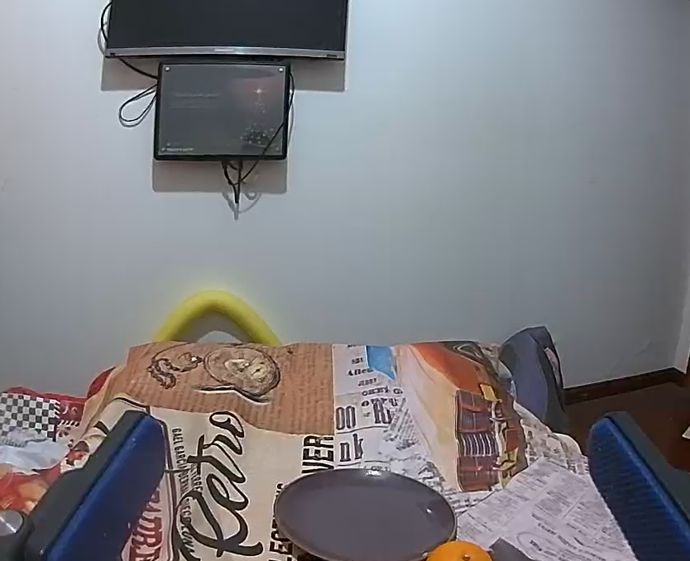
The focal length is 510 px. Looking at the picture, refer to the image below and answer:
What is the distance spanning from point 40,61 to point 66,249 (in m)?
0.604

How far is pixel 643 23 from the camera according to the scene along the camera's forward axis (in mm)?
1690

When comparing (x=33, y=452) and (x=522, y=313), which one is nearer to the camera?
(x=33, y=452)

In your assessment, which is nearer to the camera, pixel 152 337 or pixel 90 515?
pixel 90 515

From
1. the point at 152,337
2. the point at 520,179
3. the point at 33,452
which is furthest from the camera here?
the point at 520,179

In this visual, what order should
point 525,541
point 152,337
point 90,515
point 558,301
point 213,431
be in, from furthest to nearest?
point 558,301 → point 152,337 → point 213,431 → point 525,541 → point 90,515

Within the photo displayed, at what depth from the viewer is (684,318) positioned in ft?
6.768

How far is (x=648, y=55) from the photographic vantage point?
68.06 inches

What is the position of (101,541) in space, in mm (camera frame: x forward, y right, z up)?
(80, -47, -50)

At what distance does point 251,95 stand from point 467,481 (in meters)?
1.195

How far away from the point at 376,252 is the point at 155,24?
1005 millimetres

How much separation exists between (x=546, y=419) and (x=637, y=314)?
2.691 feet

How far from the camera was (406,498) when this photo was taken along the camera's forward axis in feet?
1.813

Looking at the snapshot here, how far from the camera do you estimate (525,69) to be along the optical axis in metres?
1.627

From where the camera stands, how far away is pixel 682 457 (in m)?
1.512

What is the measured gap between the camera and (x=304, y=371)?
33.80 inches

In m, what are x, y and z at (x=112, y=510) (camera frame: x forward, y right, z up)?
(0.087, -0.047, -0.046)

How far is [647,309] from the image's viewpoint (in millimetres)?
2002

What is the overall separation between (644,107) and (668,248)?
2.120ft

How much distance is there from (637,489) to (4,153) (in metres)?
1.729

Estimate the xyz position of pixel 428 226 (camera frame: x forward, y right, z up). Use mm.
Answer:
(1676, 279, 181)

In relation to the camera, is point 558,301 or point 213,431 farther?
point 558,301

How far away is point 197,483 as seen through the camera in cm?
53.8
